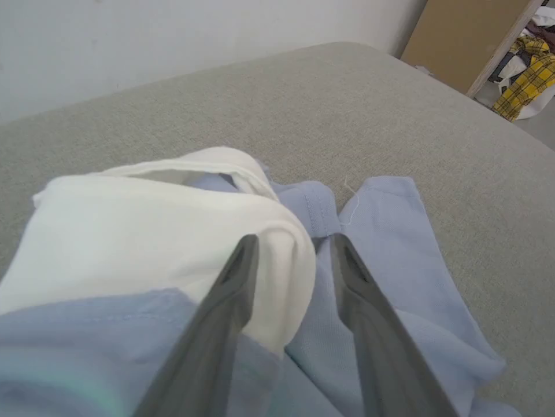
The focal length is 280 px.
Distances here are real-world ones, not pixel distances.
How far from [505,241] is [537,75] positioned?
1.17 m

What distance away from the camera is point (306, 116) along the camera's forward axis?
1.001 feet

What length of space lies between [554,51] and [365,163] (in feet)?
4.25

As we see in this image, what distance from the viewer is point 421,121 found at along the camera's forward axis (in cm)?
33.5

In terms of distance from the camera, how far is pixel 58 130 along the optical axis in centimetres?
24.9

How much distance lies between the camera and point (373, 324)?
8.1 cm

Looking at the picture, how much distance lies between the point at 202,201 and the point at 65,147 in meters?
0.17

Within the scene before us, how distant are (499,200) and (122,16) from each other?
1.599 ft

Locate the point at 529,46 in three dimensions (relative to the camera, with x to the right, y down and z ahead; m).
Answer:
(0.929, -0.601, 0.922)

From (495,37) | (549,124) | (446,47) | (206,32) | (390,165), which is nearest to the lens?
(390,165)

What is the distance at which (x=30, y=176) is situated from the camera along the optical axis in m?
0.21

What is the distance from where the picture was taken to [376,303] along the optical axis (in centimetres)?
8.6

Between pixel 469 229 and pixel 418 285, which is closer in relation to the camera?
pixel 418 285

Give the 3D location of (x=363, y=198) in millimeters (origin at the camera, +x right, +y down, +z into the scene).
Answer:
(65, -7, 211)

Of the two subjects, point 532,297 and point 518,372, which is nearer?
point 518,372

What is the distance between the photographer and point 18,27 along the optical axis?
30.1cm

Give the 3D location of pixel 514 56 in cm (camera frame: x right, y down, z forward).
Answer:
(90.1, -58.0, 96.1)

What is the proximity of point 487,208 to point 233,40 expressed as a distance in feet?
1.53

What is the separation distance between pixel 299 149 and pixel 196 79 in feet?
0.56

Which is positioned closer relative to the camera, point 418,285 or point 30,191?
point 418,285

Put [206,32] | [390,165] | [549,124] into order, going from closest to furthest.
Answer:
[390,165]
[206,32]
[549,124]

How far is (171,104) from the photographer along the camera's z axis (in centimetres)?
29.3

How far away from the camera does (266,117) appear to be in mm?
292
